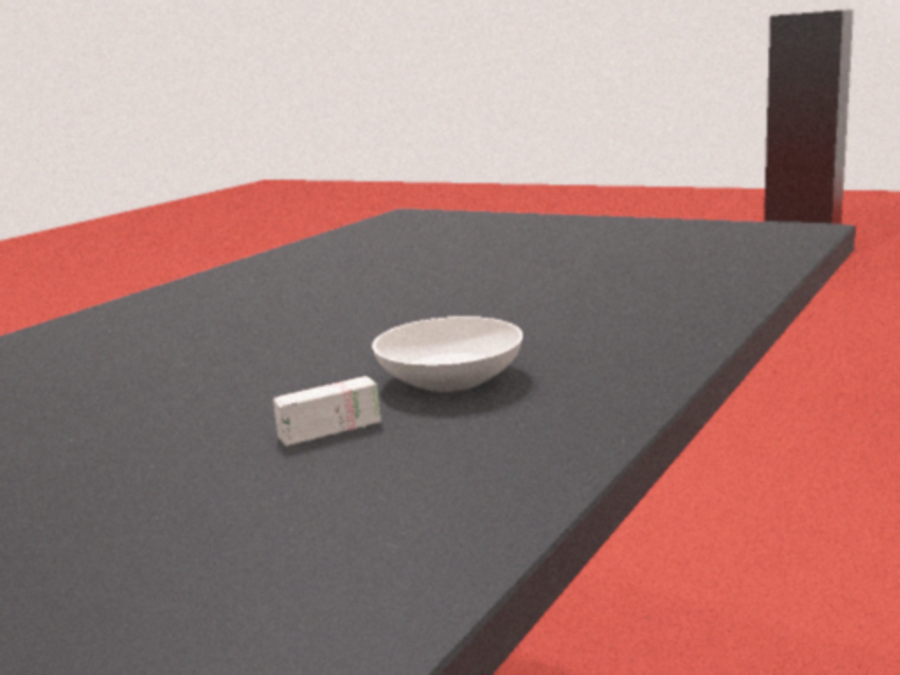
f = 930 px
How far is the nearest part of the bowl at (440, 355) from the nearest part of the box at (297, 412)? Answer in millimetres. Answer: About 23 millimeters
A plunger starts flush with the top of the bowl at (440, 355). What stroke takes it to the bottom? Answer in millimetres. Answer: About 22 millimeters
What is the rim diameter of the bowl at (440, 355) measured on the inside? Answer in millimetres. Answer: About 97 millimeters
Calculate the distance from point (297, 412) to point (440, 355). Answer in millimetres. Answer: About 145 millimeters
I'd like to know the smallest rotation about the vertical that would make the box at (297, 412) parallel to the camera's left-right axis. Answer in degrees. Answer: About 27°
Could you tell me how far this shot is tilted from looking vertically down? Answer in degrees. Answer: About 72°
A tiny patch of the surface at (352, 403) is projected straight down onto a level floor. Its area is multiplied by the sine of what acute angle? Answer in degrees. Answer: About 0°
